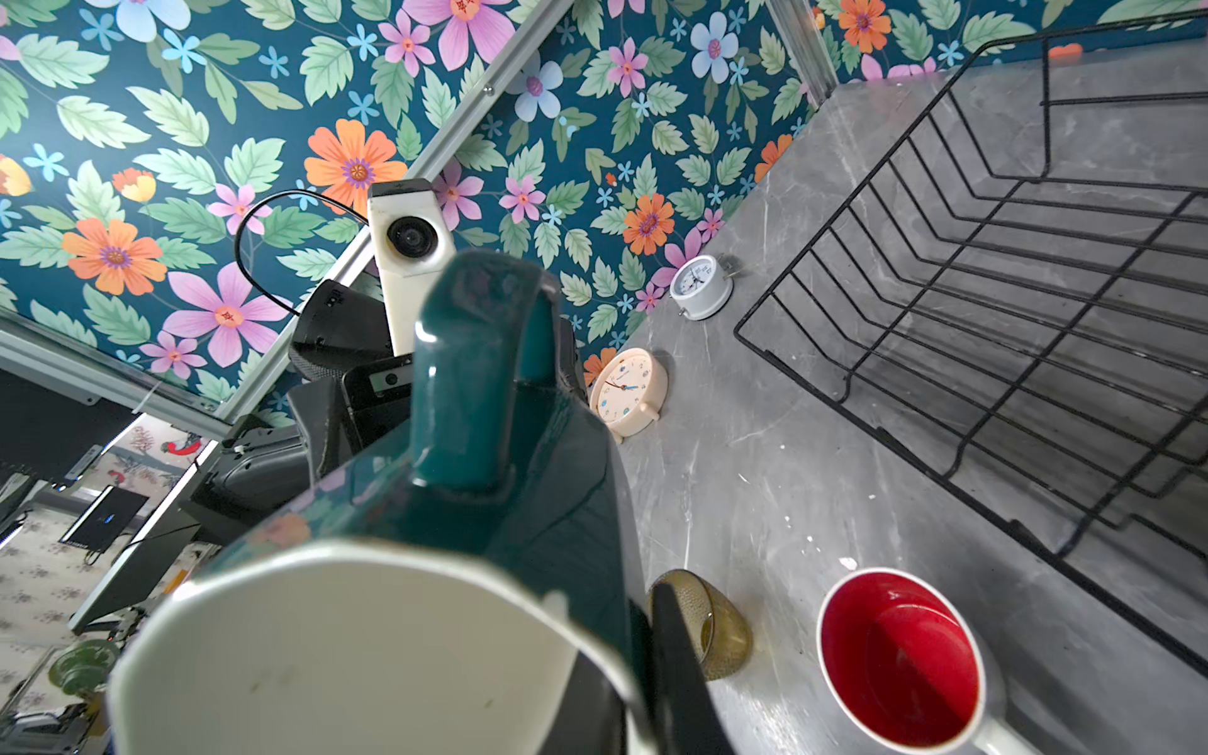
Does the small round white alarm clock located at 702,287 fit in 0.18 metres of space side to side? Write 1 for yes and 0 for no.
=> 1
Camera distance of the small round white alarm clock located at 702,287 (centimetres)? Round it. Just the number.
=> 60
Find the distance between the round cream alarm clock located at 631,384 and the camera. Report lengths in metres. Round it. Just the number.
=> 0.62
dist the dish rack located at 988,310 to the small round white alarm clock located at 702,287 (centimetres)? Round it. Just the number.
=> 32
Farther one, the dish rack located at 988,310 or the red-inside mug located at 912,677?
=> dish rack
